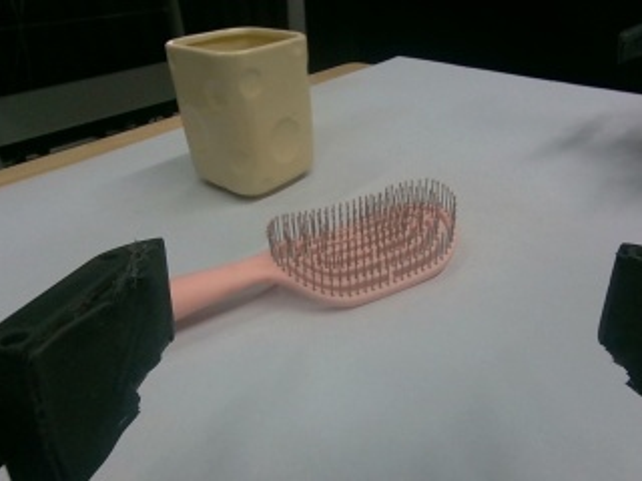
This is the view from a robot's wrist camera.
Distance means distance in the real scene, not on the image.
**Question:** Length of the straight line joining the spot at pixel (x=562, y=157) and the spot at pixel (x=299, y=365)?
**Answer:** Roughly 32.0 cm

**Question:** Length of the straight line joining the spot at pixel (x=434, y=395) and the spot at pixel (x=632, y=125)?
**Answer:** Roughly 41.8 cm

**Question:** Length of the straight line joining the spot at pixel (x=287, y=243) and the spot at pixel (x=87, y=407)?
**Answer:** Roughly 20.0 cm

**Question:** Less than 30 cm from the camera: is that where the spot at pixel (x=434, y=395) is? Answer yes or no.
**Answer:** Yes

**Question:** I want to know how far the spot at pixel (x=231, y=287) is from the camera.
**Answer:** Roughly 23.2 cm

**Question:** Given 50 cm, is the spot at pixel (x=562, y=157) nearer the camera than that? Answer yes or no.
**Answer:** Yes

